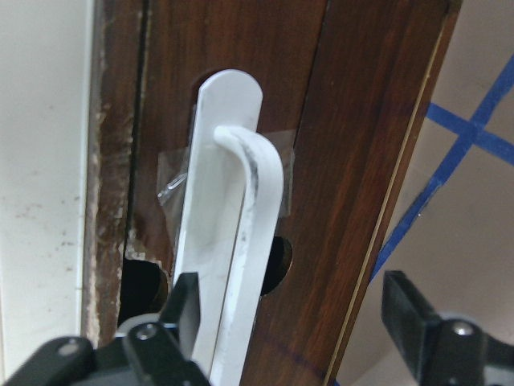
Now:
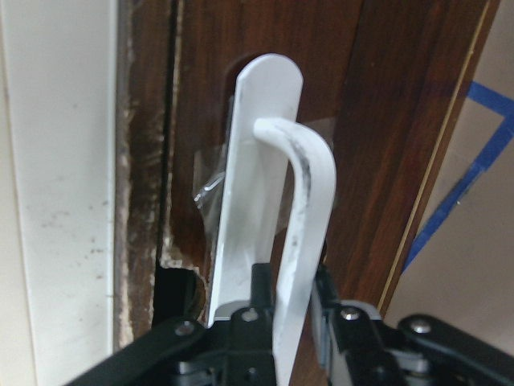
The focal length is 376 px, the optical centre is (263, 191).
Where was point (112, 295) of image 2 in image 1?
[81, 288]
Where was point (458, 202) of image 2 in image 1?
[419, 214]
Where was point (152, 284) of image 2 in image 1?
[119, 277]
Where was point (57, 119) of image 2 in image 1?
[34, 119]
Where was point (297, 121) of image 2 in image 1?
[257, 130]
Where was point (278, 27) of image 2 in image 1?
[239, 46]
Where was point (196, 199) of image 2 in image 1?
[159, 196]
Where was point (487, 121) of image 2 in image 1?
[444, 139]
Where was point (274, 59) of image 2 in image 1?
[234, 74]
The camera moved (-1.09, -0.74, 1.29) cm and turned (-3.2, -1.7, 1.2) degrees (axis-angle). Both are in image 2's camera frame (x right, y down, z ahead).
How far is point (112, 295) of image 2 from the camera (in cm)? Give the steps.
Same point in image 1: (81, 288)
Lens distortion: small
Without the rotation = (81, 288) rotated by (3.2, 1.7, -1.2) degrees = (99, 268)
Disparity in y = 268 - 295 = -27 px
Pixels from centre = 268 - 191 = 77 px
Depth = (focal length × move down - pixels from centre × move ahead) / disparity = (376 × (-0.74) - 77 × 1.29) / (-27) = (-278.24 - 99.33) / (-27) = -377.57 / (-27) = 14.0 cm
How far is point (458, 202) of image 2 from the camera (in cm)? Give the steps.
Same point in image 1: (419, 214)
Lens distortion: small
Without the rotation = (419, 214) rotated by (3.2, 1.7, -1.2) degrees = (432, 190)
Disparity in x = 432 - 458 = -26 px
Pixels from centre = 432 - 263 = 169 px
Depth = (focal length × move right - pixels from centre × move ahead) / disparity = (376 × (-1.09) - 169 × 1.29) / (-26) = (-409.84 - 218.01) / (-26) = -627.85 / (-26) = 24.1 cm
